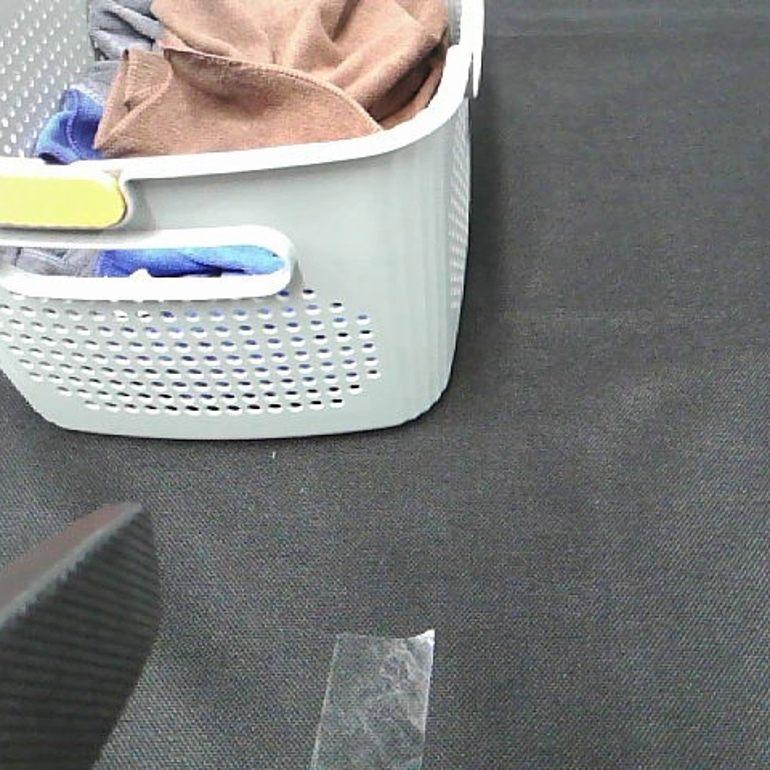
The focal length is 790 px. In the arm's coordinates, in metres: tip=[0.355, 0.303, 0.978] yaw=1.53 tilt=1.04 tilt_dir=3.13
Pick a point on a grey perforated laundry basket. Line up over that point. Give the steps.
Grey perforated laundry basket: at (336, 344)
Spot straight below the gripper: below the image
Error right in the image ≈ -0.064 m
Error up in the image ≈ 0.176 m
Image right, in the arm's axes = (cos(yaw), sin(yaw)) = (cos(1.53), sin(1.53)) = (0.041, 0.999)
Image up, in the arm's axes = (-sin(yaw), cos(yaw)) = (-0.999, 0.041)
Move = error right * image right + error up * image up = -0.064 * (0.041, 0.999) + 0.176 * (-0.999, 0.041) = (-0.178, -0.057) m
New position = tip + move = (0.355, 0.303) + (-0.178, -0.057) = (0.177, 0.246) m
Distance to move = sqrt((-0.178)^2 + (-0.057)^2) = 0.187 m
Lined up before moving (within 0.02 m)? 0.187 >= 0.02, so no
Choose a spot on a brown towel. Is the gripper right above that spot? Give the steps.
Brown towel: at (251, 72)
Spot straight below the gripper: below the image
Error right in the image ≈ -0.123 m
Error up in the image ≈ 0.343 m
Image right, in the arm's axes = (cos(yaw), sin(yaw)) = (cos(1.53), sin(1.53)) = (0.041, 0.999)
Image up, in the arm's axes = (-sin(yaw), cos(yaw)) = (-0.999, 0.041)
Move = error right * image right + error up * image up = -0.123 * (0.041, 0.999) + 0.343 * (-0.999, 0.041) = (-0.348, -0.109) m
New position = tip + move = (0.355, 0.303) + (-0.348, -0.109) = (0.007, 0.194) m
Distance to move = sqrt((-0.348)^2 + (-0.109)^2) = 0.365 m
Lined up (within 0.02 m)? 0.365 >= 0.02, so no
